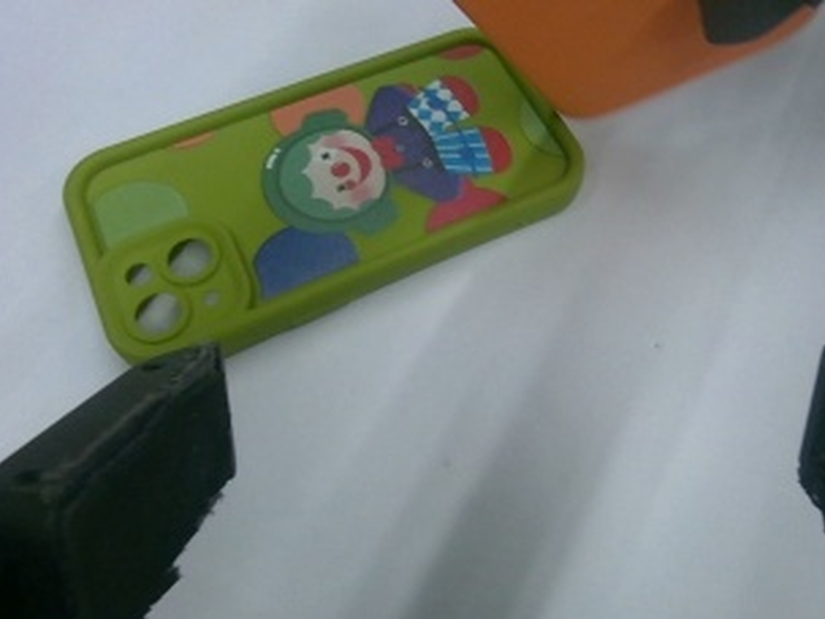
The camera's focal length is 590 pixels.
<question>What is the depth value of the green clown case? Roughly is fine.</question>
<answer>approx. 178 mm</answer>
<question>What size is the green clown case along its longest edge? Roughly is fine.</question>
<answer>approx. 149 mm</answer>
